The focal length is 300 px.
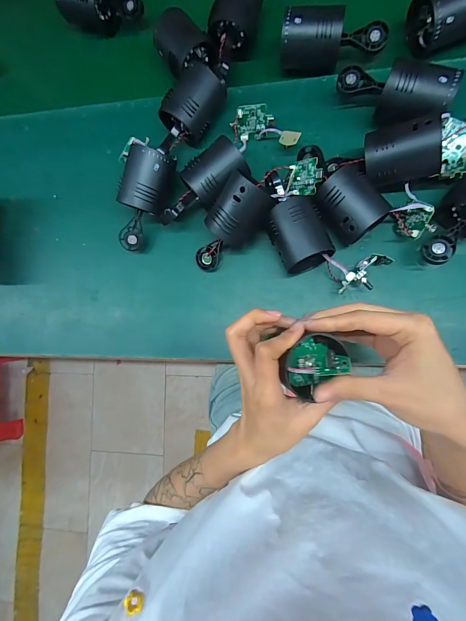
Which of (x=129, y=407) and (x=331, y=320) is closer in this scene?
(x=331, y=320)

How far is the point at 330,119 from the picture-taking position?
385 millimetres

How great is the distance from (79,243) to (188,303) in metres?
0.174

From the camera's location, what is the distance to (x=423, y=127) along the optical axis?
0.921 feet

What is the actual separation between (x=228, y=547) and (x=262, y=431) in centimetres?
8.6

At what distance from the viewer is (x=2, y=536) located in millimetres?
1321

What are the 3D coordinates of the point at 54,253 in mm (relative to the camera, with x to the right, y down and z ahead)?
(-241, -77, 406)

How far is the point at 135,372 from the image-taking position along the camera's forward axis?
46.64 inches

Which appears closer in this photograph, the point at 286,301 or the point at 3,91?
the point at 286,301

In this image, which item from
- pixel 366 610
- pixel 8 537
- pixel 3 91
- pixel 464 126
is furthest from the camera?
pixel 8 537

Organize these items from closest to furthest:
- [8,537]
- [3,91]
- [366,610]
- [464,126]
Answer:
[366,610]
[464,126]
[3,91]
[8,537]

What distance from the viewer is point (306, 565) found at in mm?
210

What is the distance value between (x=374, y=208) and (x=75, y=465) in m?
1.379

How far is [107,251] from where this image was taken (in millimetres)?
400

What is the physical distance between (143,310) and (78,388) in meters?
1.015

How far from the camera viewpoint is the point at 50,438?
1196 millimetres

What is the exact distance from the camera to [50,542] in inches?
46.58

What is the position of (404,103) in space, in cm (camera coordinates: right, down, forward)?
(17.6, -21.2, 30.8)

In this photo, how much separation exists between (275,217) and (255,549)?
0.291 meters

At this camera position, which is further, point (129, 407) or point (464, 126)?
point (129, 407)

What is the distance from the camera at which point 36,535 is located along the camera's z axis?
47.32 inches

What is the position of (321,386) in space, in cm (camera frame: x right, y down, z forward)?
(6.3, 5.4, 21.4)

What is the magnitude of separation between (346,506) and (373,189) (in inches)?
11.76
